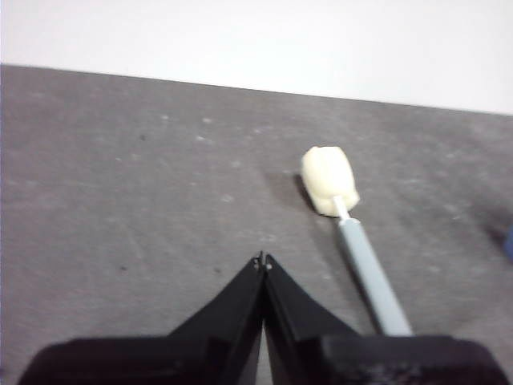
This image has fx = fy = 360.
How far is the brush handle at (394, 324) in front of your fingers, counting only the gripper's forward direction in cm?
10.1 cm
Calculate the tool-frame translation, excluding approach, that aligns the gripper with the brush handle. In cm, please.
9.6 cm to the right; 11.1 cm down
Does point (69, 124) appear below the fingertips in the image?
no
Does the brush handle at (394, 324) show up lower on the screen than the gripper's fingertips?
yes
